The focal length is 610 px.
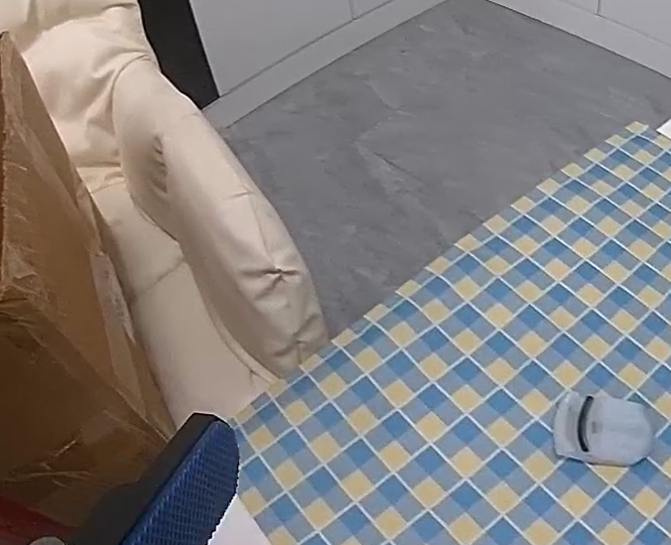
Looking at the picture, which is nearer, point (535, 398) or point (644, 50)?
point (535, 398)

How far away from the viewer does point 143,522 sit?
0.272ft

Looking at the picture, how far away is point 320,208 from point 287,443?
80.0cm

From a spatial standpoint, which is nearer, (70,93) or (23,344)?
(23,344)

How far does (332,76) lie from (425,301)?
108.8 cm

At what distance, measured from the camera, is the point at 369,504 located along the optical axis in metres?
0.323

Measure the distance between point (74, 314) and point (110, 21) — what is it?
37.4cm

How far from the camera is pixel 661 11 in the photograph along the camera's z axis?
1.068 meters

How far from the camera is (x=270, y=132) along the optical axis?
1.291 metres

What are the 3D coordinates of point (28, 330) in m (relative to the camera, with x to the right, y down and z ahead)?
(-0.141, 0.026, 0.251)

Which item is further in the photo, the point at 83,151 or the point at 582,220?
the point at 83,151

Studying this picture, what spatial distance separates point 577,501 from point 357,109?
1.094 m

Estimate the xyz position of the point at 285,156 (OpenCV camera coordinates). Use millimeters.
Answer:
(-107, -233, 1234)

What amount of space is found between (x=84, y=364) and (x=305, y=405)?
0.137 meters

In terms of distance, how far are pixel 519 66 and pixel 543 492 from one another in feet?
3.845

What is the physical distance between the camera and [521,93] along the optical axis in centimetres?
121.1

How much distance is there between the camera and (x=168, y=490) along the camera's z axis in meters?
0.090

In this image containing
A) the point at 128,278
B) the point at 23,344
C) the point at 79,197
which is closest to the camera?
the point at 23,344

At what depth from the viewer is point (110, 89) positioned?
552 millimetres

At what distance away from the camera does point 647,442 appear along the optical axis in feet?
0.965

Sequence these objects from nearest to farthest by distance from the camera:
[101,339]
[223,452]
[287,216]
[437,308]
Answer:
[223,452] → [101,339] → [437,308] → [287,216]

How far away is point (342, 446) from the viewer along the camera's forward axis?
1.136 feet

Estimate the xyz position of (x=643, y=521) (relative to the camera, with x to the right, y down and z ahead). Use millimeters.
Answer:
(158, 137, 278)
